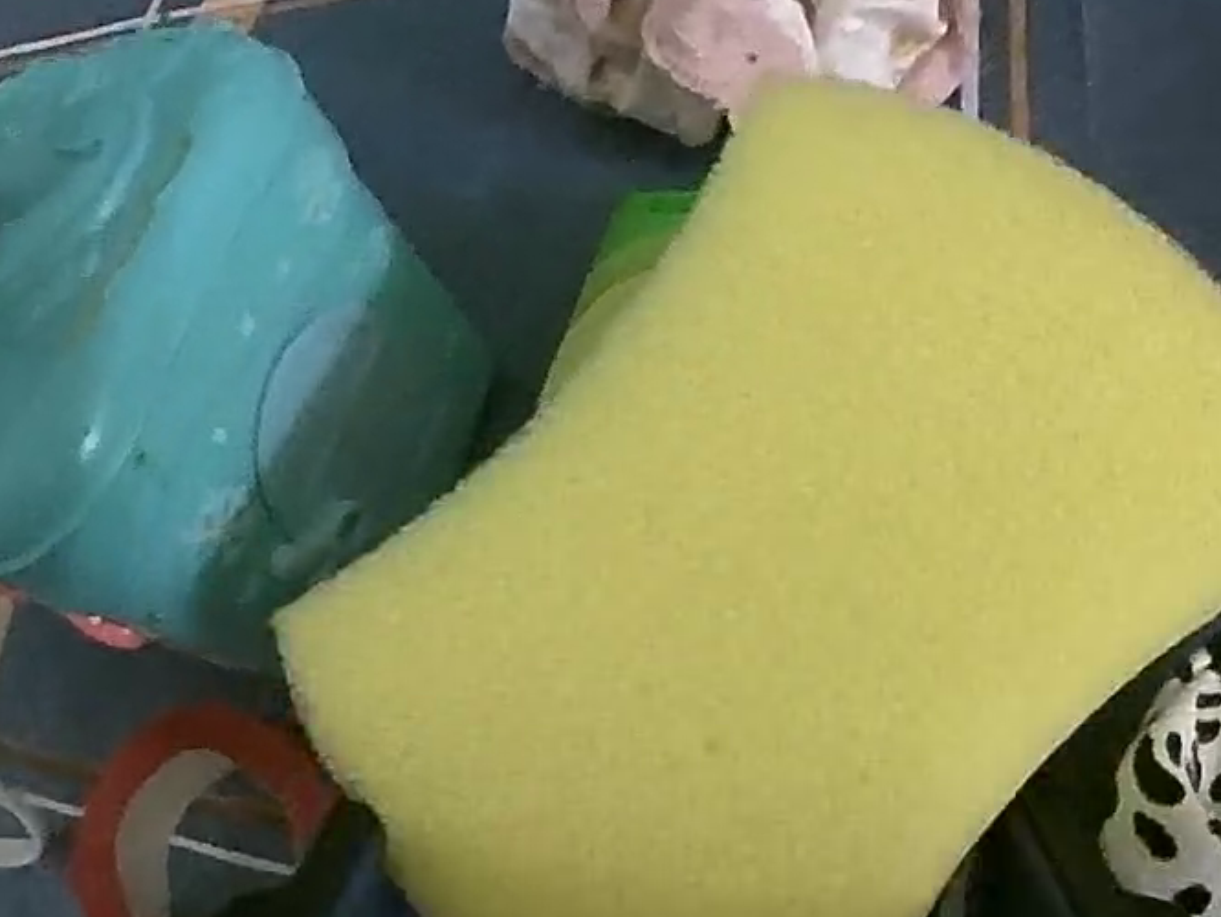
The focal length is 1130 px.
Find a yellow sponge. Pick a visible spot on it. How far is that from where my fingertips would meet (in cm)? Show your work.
Where the fingertips would meet: pixel (697, 804), depth ≈ 12.9 cm
Yellow sponge: pixel (921, 444), depth ≈ 9.9 cm
Forward = object depth - fingertip depth = 9.9 - 12.9 = -3.0 cm
Right of the fingertips ≈ 2.0 cm
Down from the fingertips ≈ -4.1 cm
Distance = √(forward² + right² + down²) = √((-3.0)² + 2.0² + (-4.1)²) = 5.5 cm
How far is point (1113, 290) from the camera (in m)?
0.099
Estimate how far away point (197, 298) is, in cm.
12.4
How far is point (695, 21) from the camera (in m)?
0.175
